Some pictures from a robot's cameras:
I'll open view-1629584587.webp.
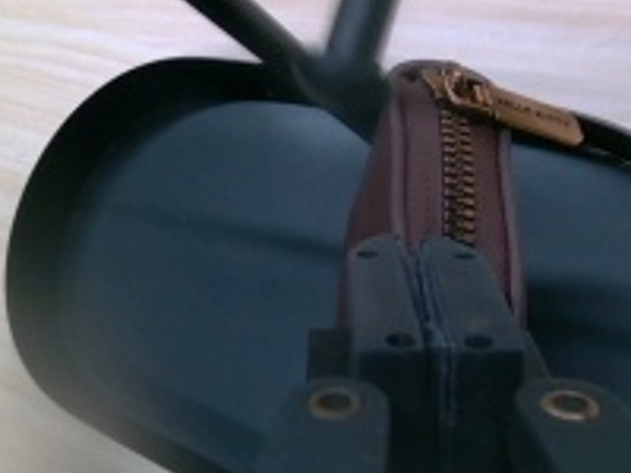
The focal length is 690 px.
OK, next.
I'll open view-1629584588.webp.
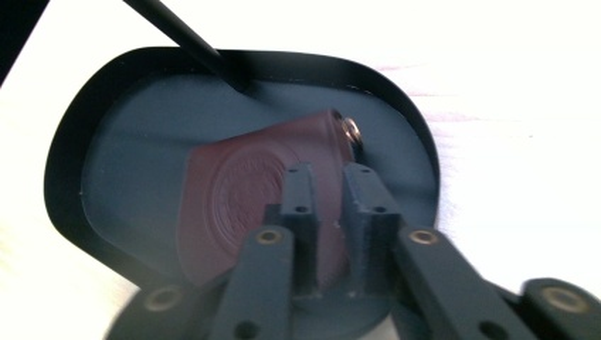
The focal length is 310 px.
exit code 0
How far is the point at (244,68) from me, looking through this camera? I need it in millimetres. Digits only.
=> 211
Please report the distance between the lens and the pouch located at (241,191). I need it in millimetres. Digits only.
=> 162
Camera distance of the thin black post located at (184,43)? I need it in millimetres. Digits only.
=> 174
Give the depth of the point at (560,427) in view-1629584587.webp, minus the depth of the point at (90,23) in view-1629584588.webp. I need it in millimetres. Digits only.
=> -285
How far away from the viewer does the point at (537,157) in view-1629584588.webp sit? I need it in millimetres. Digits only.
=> 141
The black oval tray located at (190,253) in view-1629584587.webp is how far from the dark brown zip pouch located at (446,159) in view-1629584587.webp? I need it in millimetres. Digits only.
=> 169
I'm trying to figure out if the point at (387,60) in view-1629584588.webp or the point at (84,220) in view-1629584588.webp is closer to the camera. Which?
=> point at (387,60) in view-1629584588.webp
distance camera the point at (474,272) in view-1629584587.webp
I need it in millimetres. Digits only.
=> 103
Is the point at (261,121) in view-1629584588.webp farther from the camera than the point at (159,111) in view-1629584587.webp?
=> no
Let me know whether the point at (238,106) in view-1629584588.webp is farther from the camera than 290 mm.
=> no
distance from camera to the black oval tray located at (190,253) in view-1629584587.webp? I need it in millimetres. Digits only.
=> 299
